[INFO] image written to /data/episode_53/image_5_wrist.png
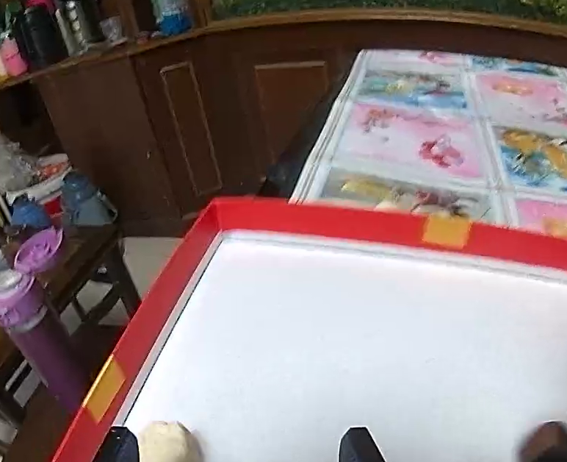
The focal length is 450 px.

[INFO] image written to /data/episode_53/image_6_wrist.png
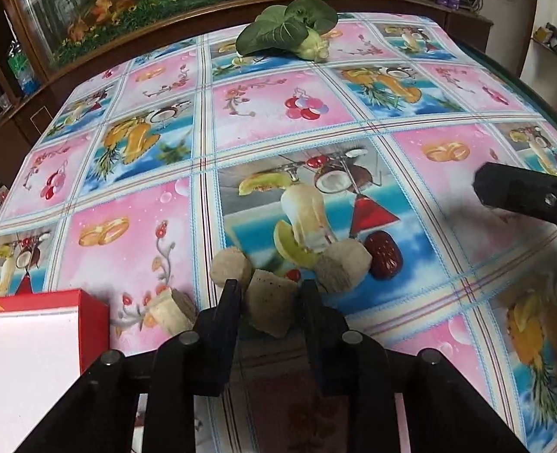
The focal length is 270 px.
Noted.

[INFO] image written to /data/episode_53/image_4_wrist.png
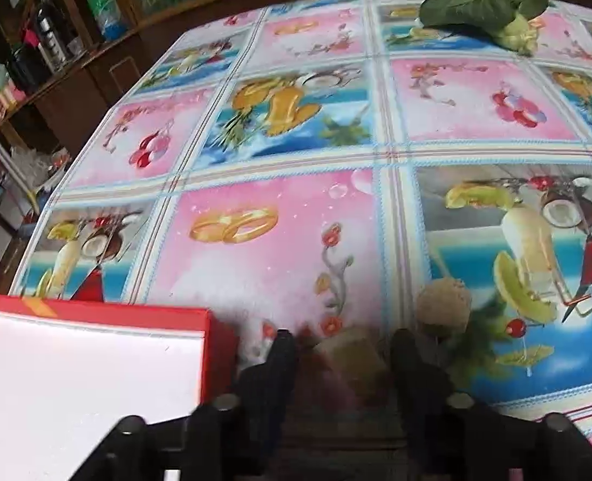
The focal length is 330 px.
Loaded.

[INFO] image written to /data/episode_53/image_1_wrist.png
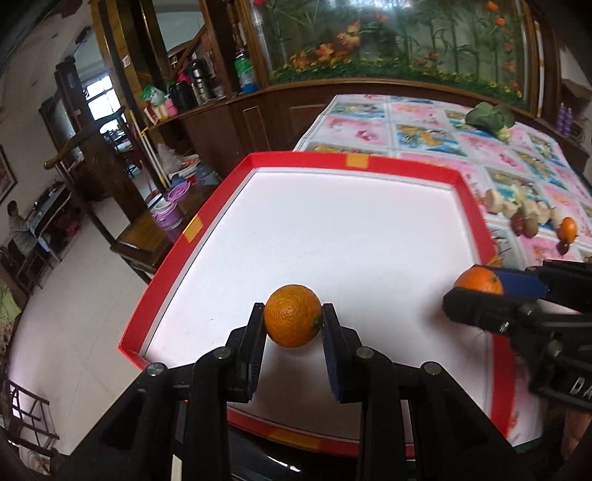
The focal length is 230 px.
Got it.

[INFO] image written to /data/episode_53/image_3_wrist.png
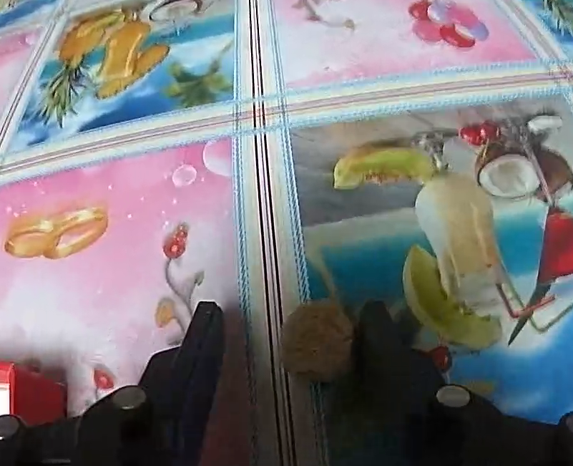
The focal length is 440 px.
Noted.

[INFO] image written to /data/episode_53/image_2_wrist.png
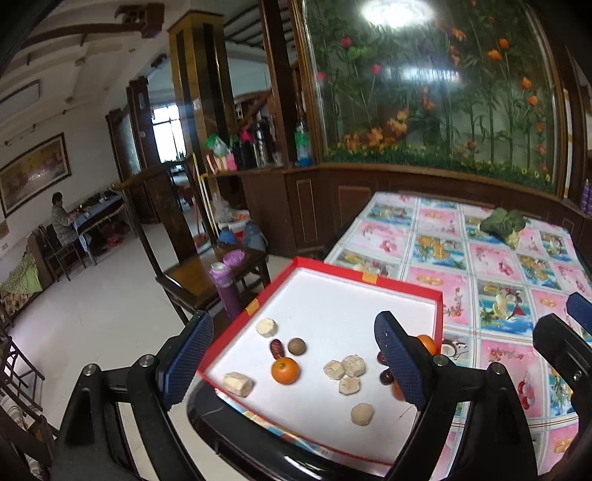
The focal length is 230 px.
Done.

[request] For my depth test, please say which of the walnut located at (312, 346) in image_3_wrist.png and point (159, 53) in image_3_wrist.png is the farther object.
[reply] point (159, 53) in image_3_wrist.png
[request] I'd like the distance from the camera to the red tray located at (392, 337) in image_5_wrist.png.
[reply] 0.7 ft
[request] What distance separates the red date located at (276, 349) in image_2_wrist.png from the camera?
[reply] 0.9 ft
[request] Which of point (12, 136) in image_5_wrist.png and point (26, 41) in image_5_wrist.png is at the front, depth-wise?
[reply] point (26, 41) in image_5_wrist.png
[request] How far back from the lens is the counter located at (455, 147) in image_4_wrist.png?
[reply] 0.6 ft
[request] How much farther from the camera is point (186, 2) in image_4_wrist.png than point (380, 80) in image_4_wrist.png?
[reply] 2.3 ft
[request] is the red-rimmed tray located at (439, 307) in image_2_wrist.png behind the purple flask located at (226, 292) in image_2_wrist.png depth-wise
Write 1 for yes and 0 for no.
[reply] 0
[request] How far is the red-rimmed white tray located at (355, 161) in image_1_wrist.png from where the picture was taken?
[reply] 0.8 ft
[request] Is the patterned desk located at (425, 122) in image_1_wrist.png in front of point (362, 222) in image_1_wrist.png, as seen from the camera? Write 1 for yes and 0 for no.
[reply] 0
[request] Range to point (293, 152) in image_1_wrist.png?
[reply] 0.8 ft
